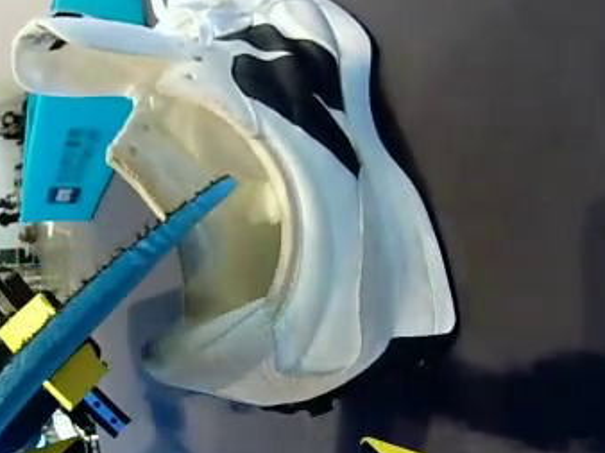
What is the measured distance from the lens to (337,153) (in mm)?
146

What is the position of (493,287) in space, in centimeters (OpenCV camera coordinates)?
(8.5, 2.2, 14.9)

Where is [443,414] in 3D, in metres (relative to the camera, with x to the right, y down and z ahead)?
(0.072, 0.084, 0.156)

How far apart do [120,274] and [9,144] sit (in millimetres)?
7428

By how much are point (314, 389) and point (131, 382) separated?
0.456m

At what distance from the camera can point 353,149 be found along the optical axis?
164 mm

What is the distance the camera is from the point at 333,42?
0.605 feet

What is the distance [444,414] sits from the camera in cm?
15.6

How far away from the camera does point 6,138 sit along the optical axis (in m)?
5.157

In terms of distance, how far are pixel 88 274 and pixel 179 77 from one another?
0.675 metres

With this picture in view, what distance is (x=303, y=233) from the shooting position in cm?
12.0

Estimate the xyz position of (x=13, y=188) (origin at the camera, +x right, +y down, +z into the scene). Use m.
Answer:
(-5.188, -0.993, 5.462)

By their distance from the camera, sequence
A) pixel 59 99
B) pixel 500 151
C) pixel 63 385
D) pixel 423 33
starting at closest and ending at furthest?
pixel 63 385 → pixel 500 151 → pixel 423 33 → pixel 59 99

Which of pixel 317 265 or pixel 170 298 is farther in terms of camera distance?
pixel 170 298

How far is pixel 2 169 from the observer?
5237mm

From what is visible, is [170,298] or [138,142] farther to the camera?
[170,298]

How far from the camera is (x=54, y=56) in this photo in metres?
0.141

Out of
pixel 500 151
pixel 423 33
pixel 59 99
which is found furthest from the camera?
pixel 59 99

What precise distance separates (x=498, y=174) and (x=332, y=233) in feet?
0.282

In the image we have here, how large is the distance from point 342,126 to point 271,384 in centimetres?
11.3

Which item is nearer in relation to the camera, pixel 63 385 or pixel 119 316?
pixel 63 385

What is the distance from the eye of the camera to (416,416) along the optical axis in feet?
0.545

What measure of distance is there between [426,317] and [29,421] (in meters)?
0.230
